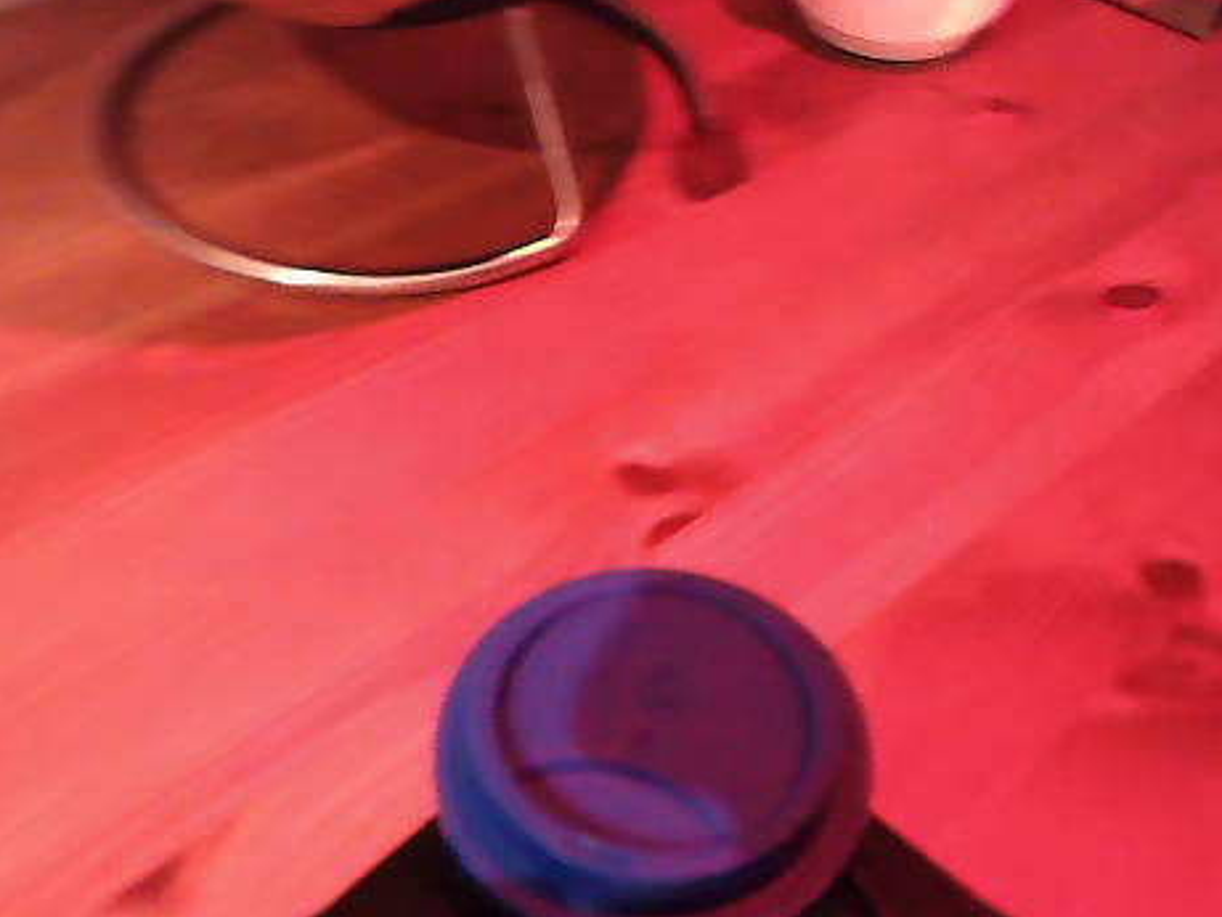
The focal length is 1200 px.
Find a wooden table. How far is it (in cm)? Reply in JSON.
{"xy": [1119, 412], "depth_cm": 32.0}
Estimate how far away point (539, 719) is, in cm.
9.3
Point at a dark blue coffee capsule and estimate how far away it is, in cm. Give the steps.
Position in the image: (648, 769)
Edges: (508, 916), (798, 625)
Span in pixels = √((798 − 508)² + (916 − 625)²) = 411 px
Real span ≈ 3.3 cm
Depth = focal length × real span ÷ span in pixels = 1200 × 3.3 ÷ 411 = 9.6 cm
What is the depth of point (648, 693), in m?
0.10
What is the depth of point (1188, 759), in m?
0.26
